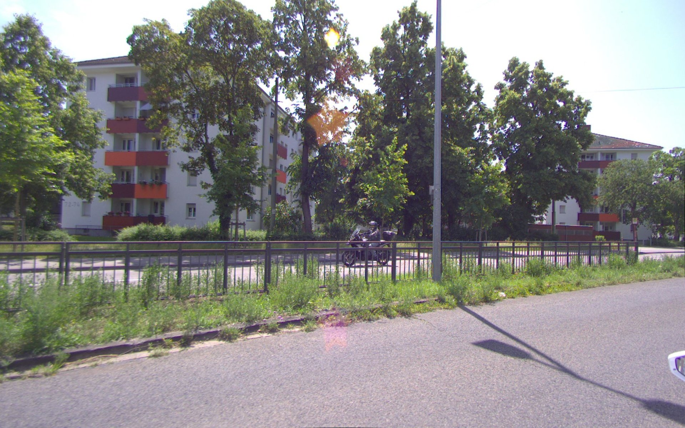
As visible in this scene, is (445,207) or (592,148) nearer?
(445,207)

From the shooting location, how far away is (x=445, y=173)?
25706mm

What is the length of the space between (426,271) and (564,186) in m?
28.5

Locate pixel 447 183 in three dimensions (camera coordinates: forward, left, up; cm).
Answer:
(2648, -775, 243)

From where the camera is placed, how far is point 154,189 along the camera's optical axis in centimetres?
2921

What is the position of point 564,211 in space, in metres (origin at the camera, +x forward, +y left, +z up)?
(56.23, -35.10, 0.77)

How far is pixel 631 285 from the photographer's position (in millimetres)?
9124

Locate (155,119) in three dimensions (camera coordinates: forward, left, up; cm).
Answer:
(1806, 978, 481)

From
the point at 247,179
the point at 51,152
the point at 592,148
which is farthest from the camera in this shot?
the point at 592,148

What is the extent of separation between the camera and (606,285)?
9.11 metres

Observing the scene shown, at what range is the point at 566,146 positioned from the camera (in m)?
31.0

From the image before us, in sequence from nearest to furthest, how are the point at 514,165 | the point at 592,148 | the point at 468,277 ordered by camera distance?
the point at 468,277, the point at 514,165, the point at 592,148

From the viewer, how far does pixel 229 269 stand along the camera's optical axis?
6.73 m

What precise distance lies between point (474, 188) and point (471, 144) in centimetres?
998

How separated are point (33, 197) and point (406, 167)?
23.3 metres

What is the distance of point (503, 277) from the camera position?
26.5 ft

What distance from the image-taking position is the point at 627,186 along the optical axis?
42.0 meters

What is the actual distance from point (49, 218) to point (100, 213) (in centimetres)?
1430

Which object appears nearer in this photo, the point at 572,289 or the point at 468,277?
the point at 468,277

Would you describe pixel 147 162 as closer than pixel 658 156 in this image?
Yes

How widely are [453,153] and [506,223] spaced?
27.0ft

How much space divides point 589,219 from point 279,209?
54133 millimetres

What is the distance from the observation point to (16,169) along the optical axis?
12.5 meters
